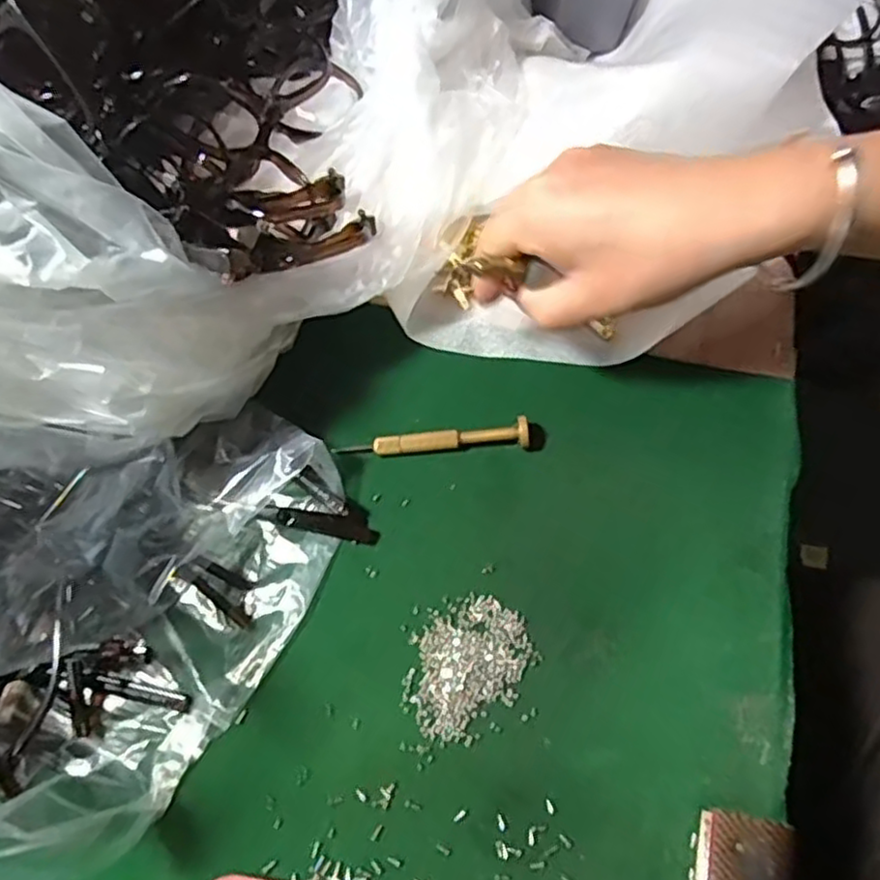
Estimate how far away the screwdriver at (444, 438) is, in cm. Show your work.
Opposite edges: (332, 449), (532, 440)
Physical size across the line of sight ≈ 9.6 cm
Size in the image = √((532 - 332)² + (449 - 440)²) = 200 px
Focal length ≈ 700 px
Distance = focal length × physical size / size in the image = 700 × 9.6 / 200 = 33.6 cm
